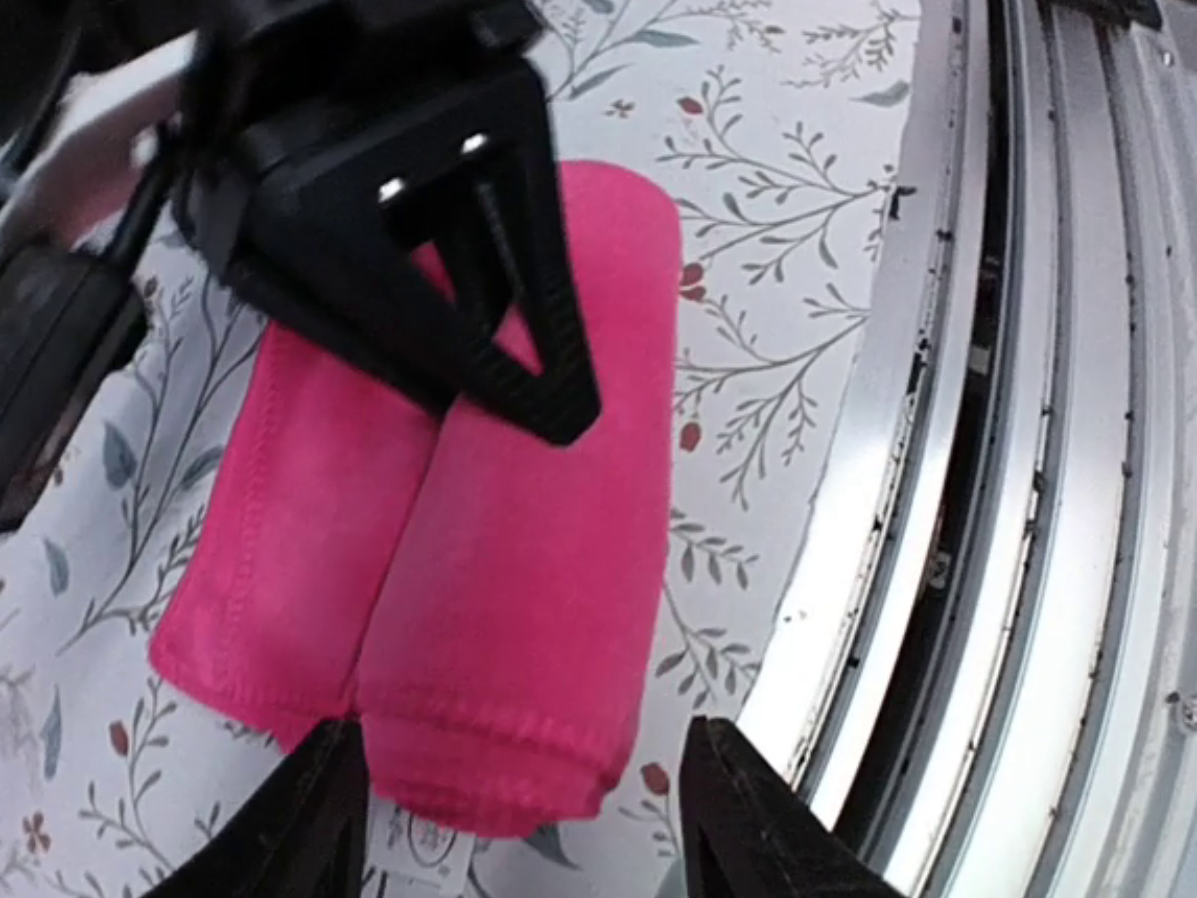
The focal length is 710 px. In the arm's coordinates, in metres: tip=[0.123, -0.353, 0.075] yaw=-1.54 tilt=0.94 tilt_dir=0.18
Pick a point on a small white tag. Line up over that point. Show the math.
Small white tag: at (418, 851)
Going straight down, the gripper lands at: (547, 750)
Gap right in the image ≈ -0.040 m
Gap up in the image ≈ -0.028 m
Image right, in the arm's axes = (cos(yaw), sin(yaw)) = (cos(-1.54), sin(-1.54)) = (0.031, -1.000)
Image up, in the arm's axes = (-sin(yaw), cos(yaw)) = (1.000, 0.031)
Move = gap right × image right + gap up × image up = -0.040 × (0.031, -1.000) + (-0.028) × (1.000, 0.031) = (-0.029, 0.039) m
New position = tip + move = (0.123, -0.353) + (-0.029, 0.039) = (0.094, -0.314) m
Length of the move = √((-0.029)² + 0.039²) = 0.049 m
Lined up before the move (within 0.02 m)? 0.049 ≥ 0.02, so no
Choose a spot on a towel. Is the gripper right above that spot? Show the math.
Towel: at (512, 621)
Going straight down, the gripper lands at: (547, 750)
Gap right in the image ≈ -0.006 m
Gap up in the image ≈ 0.023 m
Image right, in the arm's axes = (cos(yaw), sin(yaw)) = (cos(-1.54), sin(-1.54)) = (0.031, -1.000)
Image up, in the arm's axes = (-sin(yaw), cos(yaw)) = (1.000, 0.031)
Move = gap right × image right + gap up × image up = -0.006 × (0.031, -1.000) + 0.023 × (1.000, 0.031) = (0.023, 0.007) m
New position = tip + move = (0.123, -0.353) + (0.023, 0.007) = (0.146, -0.346) m
Length of the move = √(0.023² + 0.007²) = 0.024 m
Lined up (within 0.02 m)? 0.024 ≥ 0.02, so no
